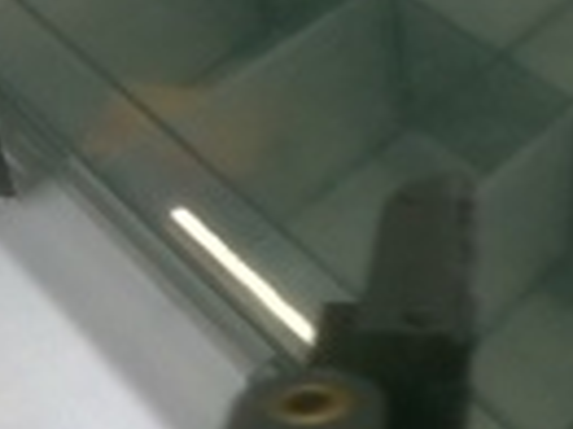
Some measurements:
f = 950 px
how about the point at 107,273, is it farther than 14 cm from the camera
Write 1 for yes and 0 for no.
1
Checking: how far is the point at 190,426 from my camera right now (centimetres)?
17.7 cm
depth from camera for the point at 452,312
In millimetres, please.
77 mm
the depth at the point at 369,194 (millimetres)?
201 mm
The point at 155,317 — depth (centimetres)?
19.3 cm
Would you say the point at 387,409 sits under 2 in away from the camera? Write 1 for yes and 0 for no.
0
